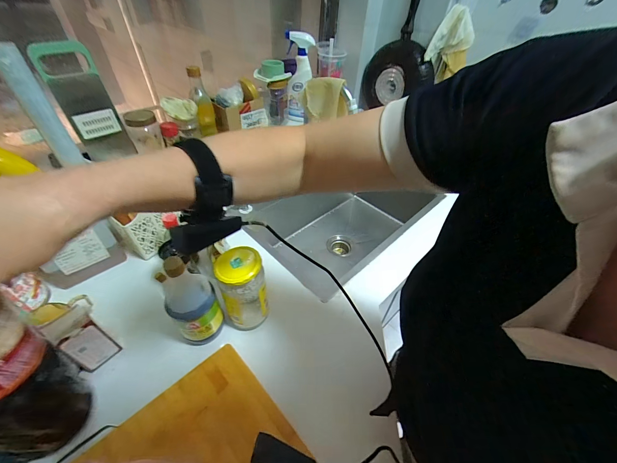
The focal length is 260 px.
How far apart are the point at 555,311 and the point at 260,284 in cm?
40.4

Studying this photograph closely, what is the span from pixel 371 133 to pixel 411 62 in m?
0.879

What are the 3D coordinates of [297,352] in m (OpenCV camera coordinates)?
(-0.022, 0.244, 0.531)

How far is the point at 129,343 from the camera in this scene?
53.1 cm

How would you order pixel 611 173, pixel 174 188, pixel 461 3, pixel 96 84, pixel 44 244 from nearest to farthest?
1. pixel 611 173
2. pixel 44 244
3. pixel 174 188
4. pixel 96 84
5. pixel 461 3

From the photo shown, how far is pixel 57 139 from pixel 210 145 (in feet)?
1.711

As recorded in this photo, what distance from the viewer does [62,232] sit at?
0.572 ft

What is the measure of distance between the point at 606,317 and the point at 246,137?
294 mm

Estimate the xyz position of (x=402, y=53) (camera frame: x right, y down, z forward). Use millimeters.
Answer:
(323, -615, 905)

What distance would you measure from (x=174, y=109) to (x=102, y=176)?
627 millimetres

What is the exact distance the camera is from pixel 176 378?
19.90 inches

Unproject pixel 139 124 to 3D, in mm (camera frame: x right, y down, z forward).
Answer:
(-434, -274, 670)

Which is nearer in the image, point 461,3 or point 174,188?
point 174,188

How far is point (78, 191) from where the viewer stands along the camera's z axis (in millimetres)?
176

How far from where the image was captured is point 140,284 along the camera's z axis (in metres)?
0.667

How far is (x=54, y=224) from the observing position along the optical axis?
0.561 feet

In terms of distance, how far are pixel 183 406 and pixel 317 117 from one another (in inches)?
29.32

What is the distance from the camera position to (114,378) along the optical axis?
19.43 inches

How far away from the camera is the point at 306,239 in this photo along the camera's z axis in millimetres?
1026

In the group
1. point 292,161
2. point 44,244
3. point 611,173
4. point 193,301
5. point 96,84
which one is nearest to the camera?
point 611,173

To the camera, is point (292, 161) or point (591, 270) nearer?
point (591, 270)

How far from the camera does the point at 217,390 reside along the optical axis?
461 mm

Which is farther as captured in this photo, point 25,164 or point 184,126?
point 184,126
